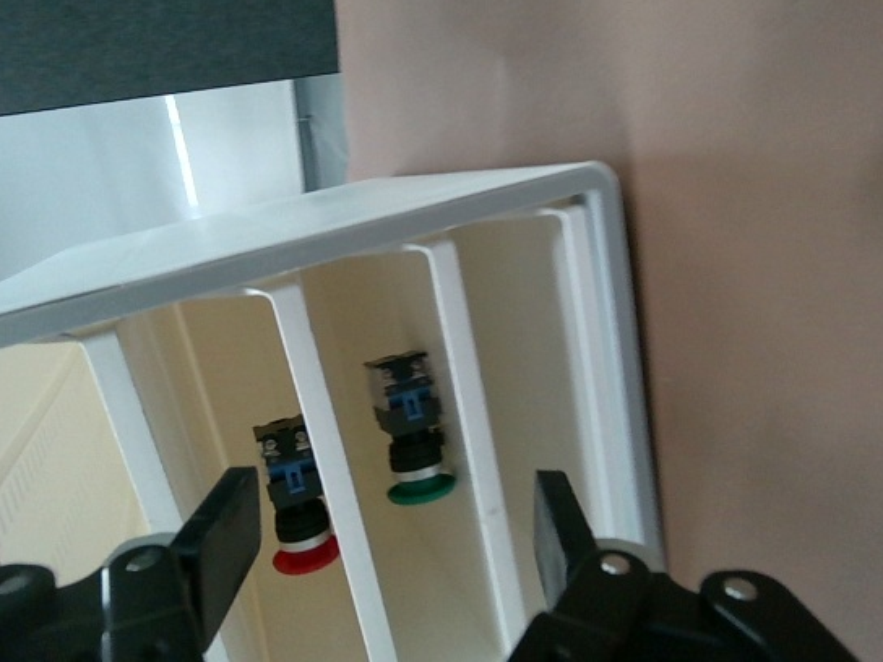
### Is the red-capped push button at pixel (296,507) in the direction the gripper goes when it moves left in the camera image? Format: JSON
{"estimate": "yes"}

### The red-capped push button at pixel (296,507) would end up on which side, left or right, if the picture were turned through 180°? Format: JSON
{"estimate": "right"}

